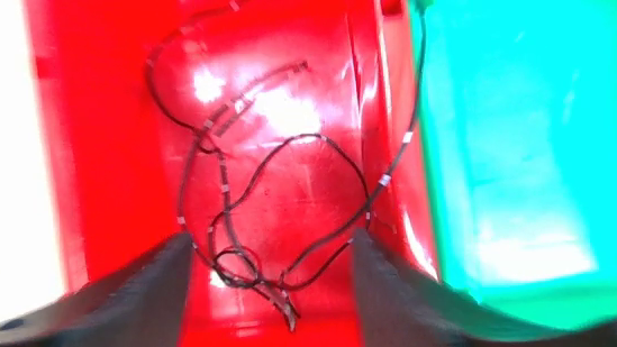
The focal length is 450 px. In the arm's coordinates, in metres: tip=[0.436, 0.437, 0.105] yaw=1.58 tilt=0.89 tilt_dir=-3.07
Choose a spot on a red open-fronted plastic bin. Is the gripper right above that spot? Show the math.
Red open-fronted plastic bin: pixel (102, 8)
Going straight down, the gripper lands at: (286, 224)
Offset right in the image ≈ -0.060 m
Offset up in the image ≈ 0.083 m
Image right, in the arm's axes = (cos(yaw), sin(yaw)) = (cos(1.58), sin(1.58)) = (-0.009, 1.000)
Image up, in the arm's axes = (-sin(yaw), cos(yaw)) = (-1.000, -0.009)
Move = offset right × image right + offset up × image up = -0.060 × (-0.009, 1.000) + 0.083 × (-1.000, -0.009) = (-0.082, -0.061) m
Goal = tip + move = (0.436, 0.437) + (-0.082, -0.061) = (0.354, 0.376) m
Length of the move = √((-0.082)² + (-0.061)²) = 0.102 m
Lined up (within 0.02 m)? 0.102 ≥ 0.02, so no
